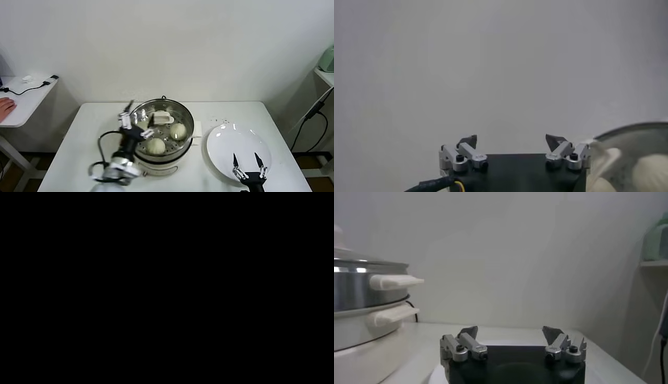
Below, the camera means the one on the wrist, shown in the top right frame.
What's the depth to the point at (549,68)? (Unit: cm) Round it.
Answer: 63
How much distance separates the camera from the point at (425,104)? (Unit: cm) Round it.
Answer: 59
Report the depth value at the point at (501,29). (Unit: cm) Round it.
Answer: 64
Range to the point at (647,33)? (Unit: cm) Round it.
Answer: 67
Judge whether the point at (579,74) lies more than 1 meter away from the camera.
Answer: no
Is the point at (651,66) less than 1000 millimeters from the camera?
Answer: yes
